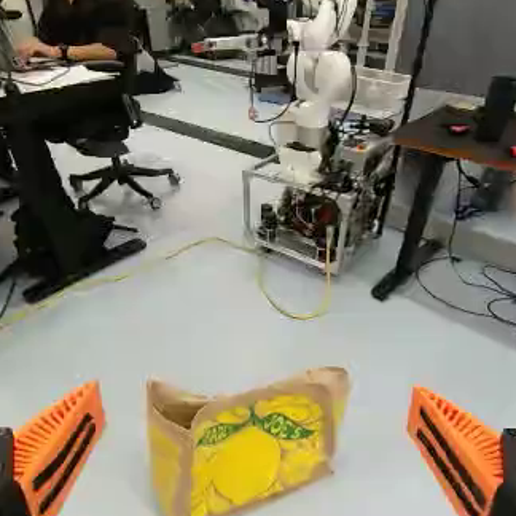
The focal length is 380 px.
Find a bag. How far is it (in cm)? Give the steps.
Position in the image: (226, 453)
Edge pixels: (149, 461), (333, 447)
Size in pixels = √((333 - 149)² + (461 - 447)²) = 185 px
Physical size ≈ 44.7 cm
Distance = focal length · physical size / size in pixels = 380 · 44.7 / 185 = 91.8 cm
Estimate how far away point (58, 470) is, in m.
0.137
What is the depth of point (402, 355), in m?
1.356
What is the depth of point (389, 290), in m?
1.592
